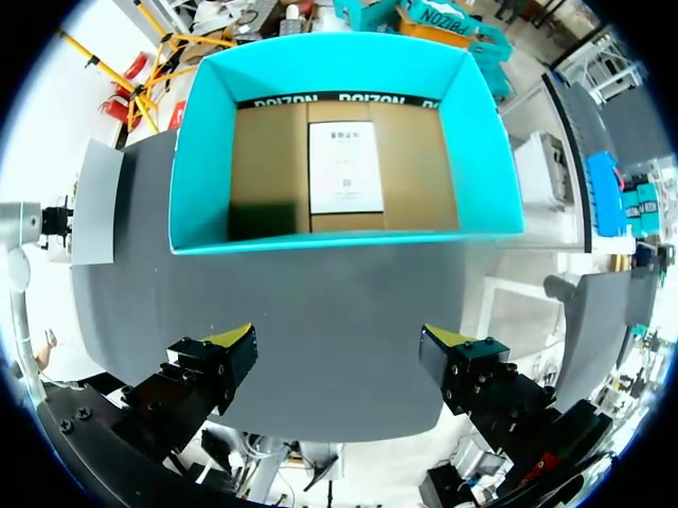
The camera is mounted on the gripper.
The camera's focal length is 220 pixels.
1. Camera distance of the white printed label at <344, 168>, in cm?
about 34.4 centimetres
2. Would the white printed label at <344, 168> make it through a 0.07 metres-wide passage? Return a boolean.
false
